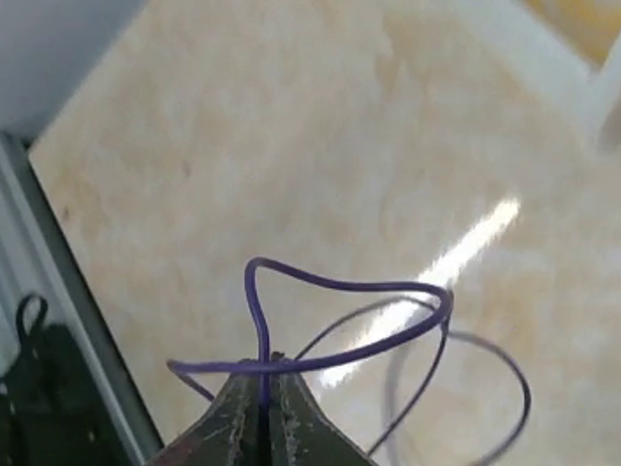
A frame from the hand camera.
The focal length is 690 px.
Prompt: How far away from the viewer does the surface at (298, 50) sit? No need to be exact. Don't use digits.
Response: four hundred thirty-four millimetres

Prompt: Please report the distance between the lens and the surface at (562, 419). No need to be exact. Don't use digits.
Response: three hundred four millimetres

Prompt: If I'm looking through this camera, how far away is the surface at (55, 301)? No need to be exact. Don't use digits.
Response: four hundred ninety-eight millimetres

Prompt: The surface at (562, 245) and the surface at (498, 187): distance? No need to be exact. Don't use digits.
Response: forty-three millimetres

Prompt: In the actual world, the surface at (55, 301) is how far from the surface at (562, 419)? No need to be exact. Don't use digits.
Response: three hundred fifty-eight millimetres

